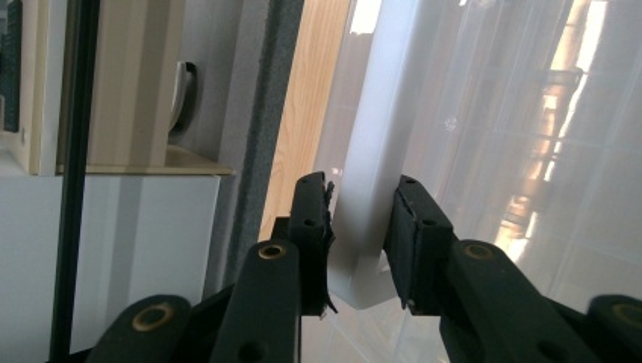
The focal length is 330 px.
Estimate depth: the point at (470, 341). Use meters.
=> 0.062 meters
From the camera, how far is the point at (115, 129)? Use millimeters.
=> 1167 millimeters
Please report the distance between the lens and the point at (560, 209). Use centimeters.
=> 26.3 centimeters
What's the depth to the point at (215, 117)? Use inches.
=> 65.2 inches
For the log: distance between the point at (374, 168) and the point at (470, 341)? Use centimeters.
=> 4.7 centimeters
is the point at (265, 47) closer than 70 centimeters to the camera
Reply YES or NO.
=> NO
